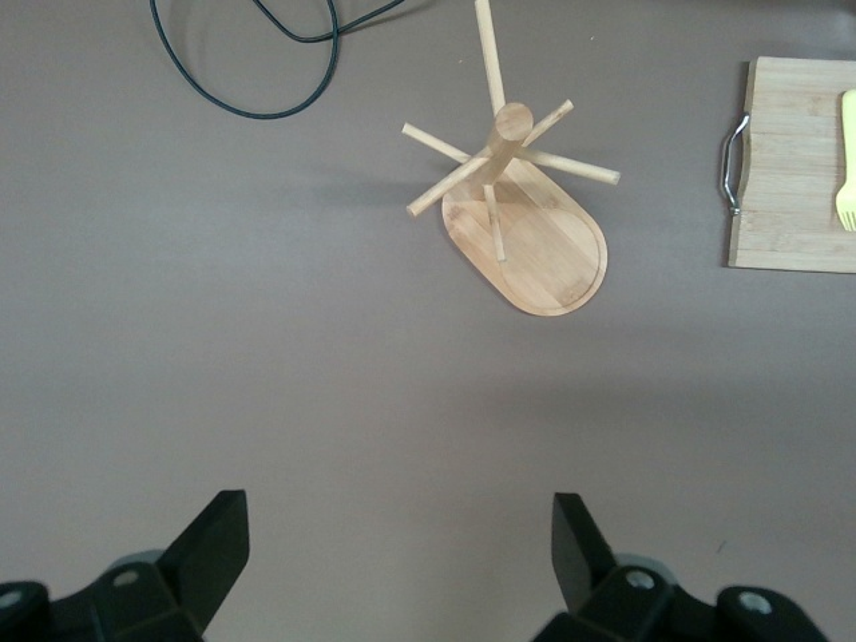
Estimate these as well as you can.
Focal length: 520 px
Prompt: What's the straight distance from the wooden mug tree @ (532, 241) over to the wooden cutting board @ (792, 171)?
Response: 31.3 centimetres

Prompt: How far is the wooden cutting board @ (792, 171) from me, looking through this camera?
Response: 60.2 centimetres

